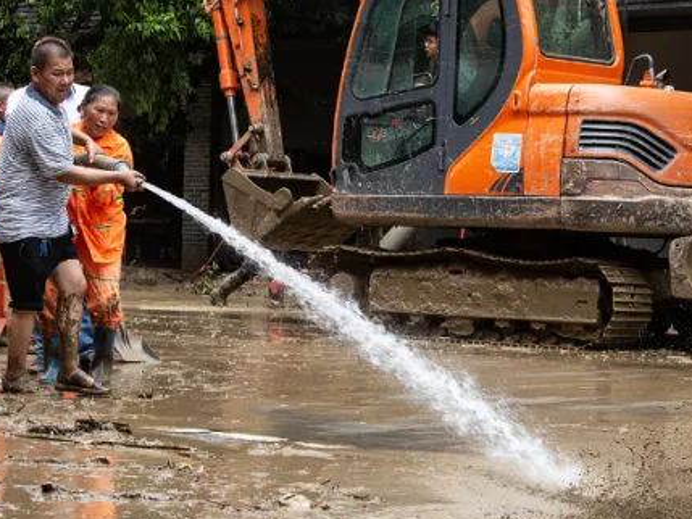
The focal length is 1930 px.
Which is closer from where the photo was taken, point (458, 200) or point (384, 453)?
point (384, 453)

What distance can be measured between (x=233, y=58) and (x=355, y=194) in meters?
2.74

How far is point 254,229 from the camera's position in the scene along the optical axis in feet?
56.8

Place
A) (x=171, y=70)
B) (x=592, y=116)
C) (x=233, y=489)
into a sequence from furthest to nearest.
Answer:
1. (x=171, y=70)
2. (x=592, y=116)
3. (x=233, y=489)

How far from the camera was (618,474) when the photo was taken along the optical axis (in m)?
7.82

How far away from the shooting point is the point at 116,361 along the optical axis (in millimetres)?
12379

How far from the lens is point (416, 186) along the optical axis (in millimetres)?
15554

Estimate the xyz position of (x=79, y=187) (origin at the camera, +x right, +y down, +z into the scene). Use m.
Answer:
(-1.51, -0.41, 10.94)

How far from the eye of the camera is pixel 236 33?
18.1 m

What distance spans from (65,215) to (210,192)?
58.6ft

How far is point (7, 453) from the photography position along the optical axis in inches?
315

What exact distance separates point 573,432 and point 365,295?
747 cm

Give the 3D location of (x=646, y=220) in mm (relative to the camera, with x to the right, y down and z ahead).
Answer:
(2200, -291, 14266)

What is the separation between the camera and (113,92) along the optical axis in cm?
1171

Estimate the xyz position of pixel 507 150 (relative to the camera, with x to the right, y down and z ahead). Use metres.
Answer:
(1.23, -0.83, 14.85)

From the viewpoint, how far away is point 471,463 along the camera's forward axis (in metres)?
8.06

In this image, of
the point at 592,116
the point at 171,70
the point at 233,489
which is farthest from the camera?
the point at 171,70

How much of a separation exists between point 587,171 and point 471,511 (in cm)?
794

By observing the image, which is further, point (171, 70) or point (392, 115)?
point (171, 70)

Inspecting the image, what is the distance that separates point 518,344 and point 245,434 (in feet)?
21.4

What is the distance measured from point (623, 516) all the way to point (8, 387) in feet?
14.6

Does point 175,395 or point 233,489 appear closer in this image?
point 233,489

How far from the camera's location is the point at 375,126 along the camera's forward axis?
16.0 meters
